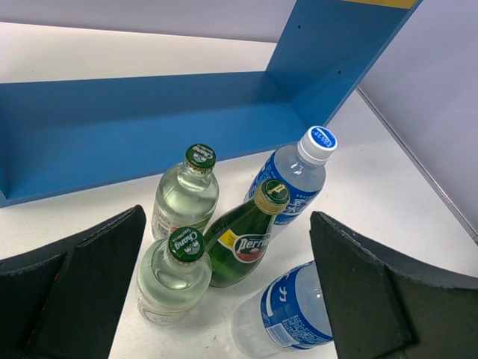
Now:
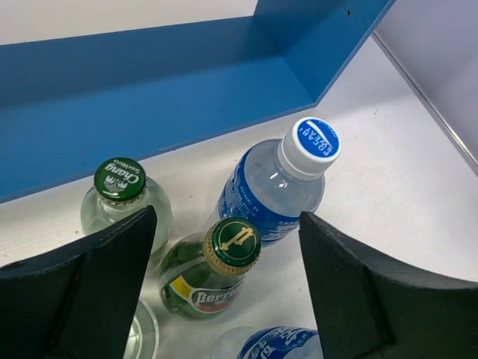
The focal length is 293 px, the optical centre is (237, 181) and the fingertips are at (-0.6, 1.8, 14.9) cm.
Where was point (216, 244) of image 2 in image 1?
[264, 191]
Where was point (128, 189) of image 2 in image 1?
[206, 161]
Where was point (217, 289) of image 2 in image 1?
[256, 234]
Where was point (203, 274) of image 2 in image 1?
[248, 223]
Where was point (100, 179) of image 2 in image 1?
[190, 154]
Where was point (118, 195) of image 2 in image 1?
[201, 164]
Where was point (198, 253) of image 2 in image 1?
[246, 209]
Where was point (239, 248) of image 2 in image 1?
[278, 194]
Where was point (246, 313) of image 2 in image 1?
[259, 290]
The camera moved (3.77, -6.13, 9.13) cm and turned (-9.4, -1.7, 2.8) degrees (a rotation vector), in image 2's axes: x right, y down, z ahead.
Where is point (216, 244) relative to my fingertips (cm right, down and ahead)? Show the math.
Same point in image 1: (264, 191)
Lens distortion: small
Without the rotation = (264, 191) rotated by (9.4, 1.7, -2.8) degrees = (272, 141)
Parallax in y = 141 - 244 = -103 px
Pixels from centre = 141 - 181 = -40 px
Depth = (focal length * move down - pixels from centre * move ahead) / parallax = (293 * (-6.13) - (-40) * 9.13) / (-103) = (-1796.09 - (-365.2)) / (-103) = -1430.89 / (-103) = 13.9 cm
Right of the camera = (x - centre x) * depth / focal length = (216 - 237) * 13.9 / 293 = -1.0 cm
Down from the camera = (y - centre y) * depth / focal length = (244 - 181) * 13.9 / 293 = 3.0 cm
Offset = (right, down, depth) - fingertips = (-1.0, 3.0, 13.9) - (-0.6, 1.8, 14.9) = (-0.4, 1.2, -1.0) cm
Is that point where the fingertips would close? yes
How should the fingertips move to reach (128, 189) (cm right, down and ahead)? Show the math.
Same point in image 1: (206, 161)
Lens distortion: small
Without the rotation = (206, 161) rotated by (9.4, 1.7, -2.8) degrees = (212, 113)
Parallax in x = 212 - 128 = 84 px
Pixels from centre = 212 - 237 = -25 px
Depth = (focal length * move right - pixels from centre * move ahead) / parallax = (293 * 3.77 - (-25) * 9.13) / 84 = (1104.61 - (-228.25)) / 84 = 1332.86 / 84 = 15.9 cm
Right of the camera = (x - centre x) * depth / focal length = (128 - 237) * 15.9 / 293 = -5.9 cm
Down from the camera = (y - centre y) * depth / focal length = (189 - 181) * 15.9 / 293 = 0.4 cm
Offset = (right, down, depth) - fingertips = (-5.9, 0.4, 15.9) - (-0.6, 1.8, 14.9) = (-5.3, -1.4, 1.0) cm
Is that point where the fingertips would close? no
